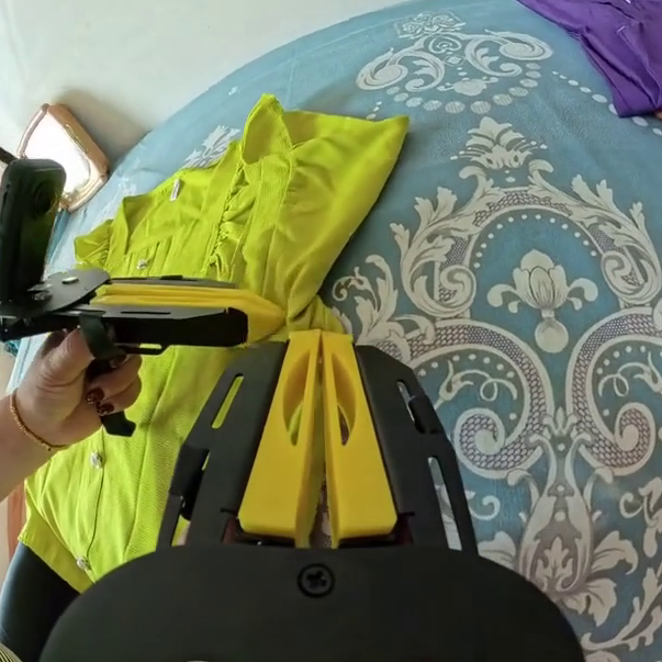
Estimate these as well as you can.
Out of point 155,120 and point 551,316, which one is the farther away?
point 155,120
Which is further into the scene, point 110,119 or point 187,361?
point 110,119
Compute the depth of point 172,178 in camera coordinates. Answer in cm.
55.9 cm
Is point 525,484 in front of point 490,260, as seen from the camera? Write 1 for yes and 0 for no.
1
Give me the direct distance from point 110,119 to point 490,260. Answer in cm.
143.6 cm
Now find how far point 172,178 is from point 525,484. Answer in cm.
74.2 cm
